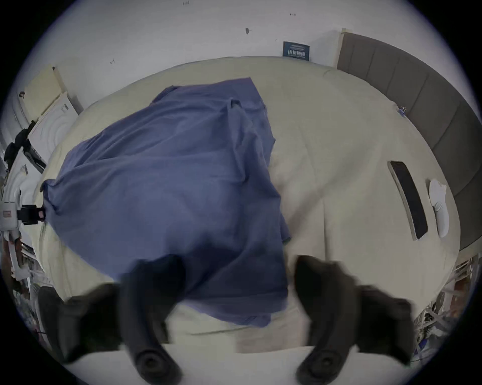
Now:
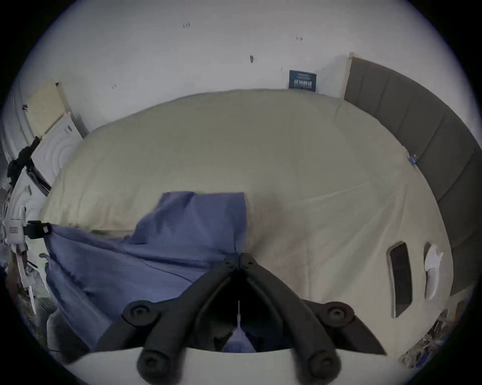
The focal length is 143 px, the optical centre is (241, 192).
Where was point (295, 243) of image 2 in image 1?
[290, 130]
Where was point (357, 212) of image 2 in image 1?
[347, 123]
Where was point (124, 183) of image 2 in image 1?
[126, 117]
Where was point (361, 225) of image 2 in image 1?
[353, 132]
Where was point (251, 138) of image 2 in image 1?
[245, 77]
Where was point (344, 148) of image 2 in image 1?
[331, 89]
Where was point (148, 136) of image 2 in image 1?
[149, 89]
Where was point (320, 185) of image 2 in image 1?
[309, 102]
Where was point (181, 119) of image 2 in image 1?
[180, 75]
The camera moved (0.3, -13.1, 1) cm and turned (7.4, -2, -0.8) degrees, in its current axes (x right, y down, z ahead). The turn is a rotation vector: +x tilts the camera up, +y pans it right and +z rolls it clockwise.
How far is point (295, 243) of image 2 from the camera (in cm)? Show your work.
Match in image 1: (290, 130)
Lens distortion: too large to triangulate
Depth by eye ≈ 17.6 cm
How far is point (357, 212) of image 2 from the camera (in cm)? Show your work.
Match in image 1: (347, 123)
Lens distortion: too large to triangulate
Depth by eye ≈ 18.8 cm
